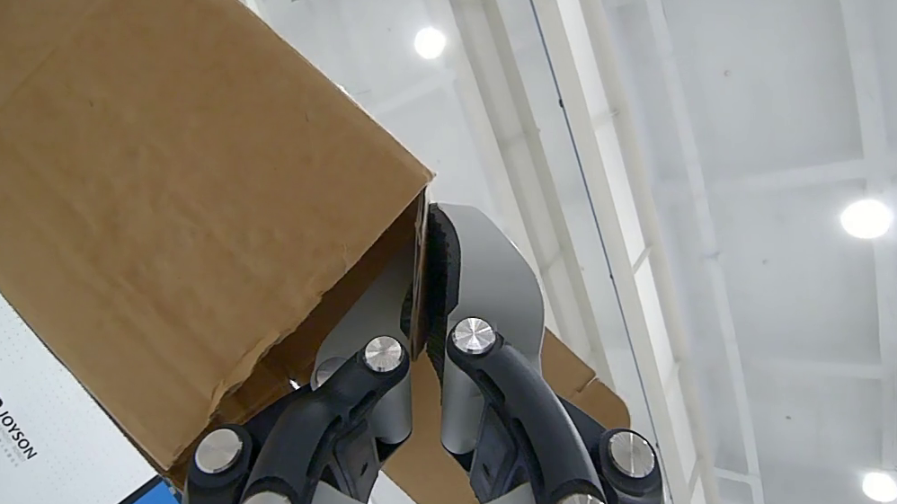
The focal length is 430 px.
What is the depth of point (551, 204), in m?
4.234
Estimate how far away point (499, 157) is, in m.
3.947
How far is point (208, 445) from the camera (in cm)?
7.0
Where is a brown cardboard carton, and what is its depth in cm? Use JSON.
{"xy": [173, 198], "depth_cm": 8.8}
